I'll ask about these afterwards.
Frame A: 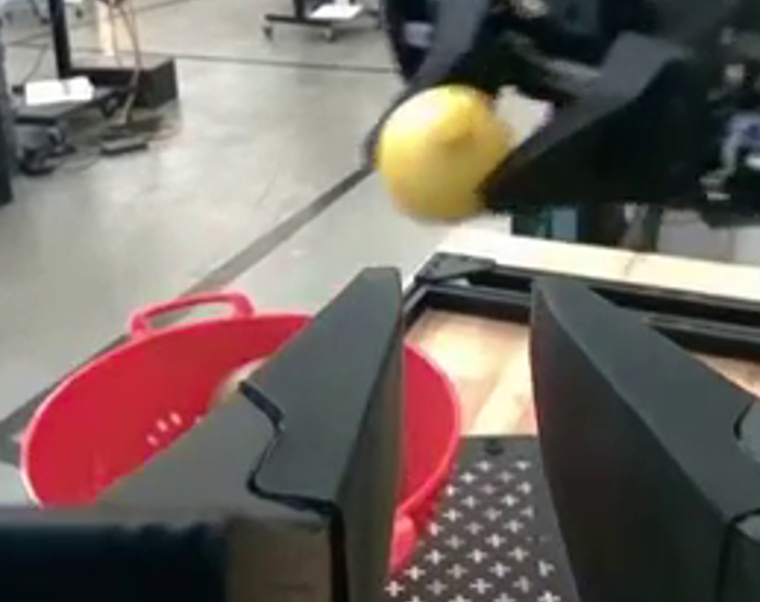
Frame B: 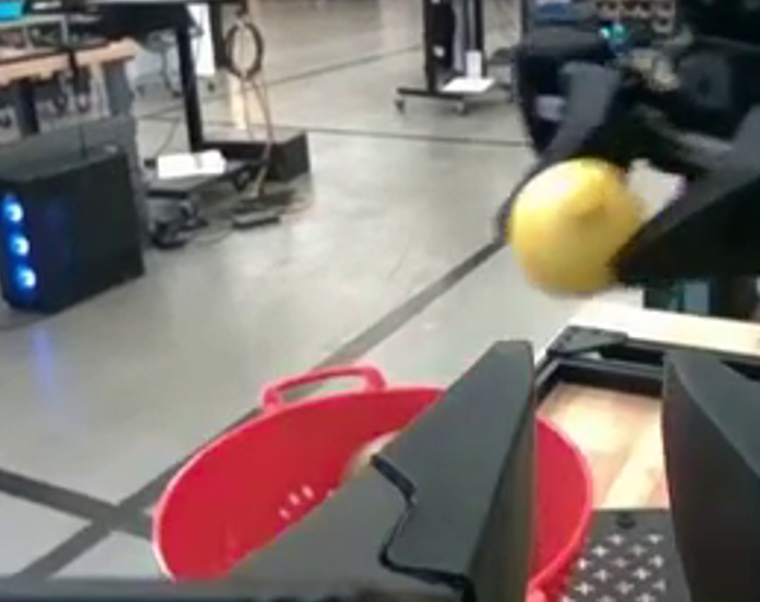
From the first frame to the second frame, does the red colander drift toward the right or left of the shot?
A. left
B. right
B
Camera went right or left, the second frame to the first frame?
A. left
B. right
B
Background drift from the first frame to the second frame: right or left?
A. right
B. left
A
